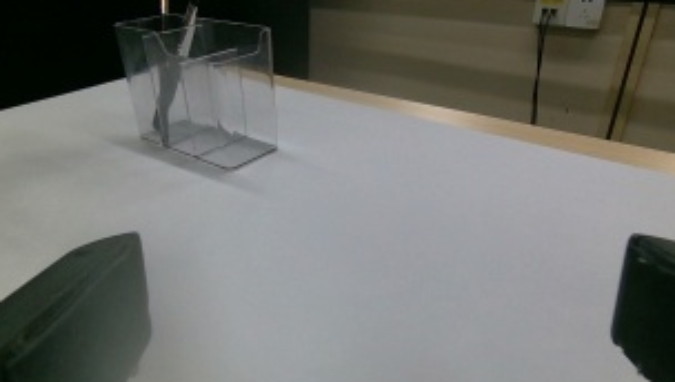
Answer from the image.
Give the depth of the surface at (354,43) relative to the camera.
It's about 67.5 in away.
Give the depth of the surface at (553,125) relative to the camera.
It's about 57.5 in away.
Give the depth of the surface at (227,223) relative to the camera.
It's about 12.6 in away.
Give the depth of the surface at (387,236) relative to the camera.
It's about 11.9 in away.
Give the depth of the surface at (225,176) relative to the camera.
It's about 14.9 in away.
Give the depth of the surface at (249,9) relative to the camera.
It's about 48.4 in away.
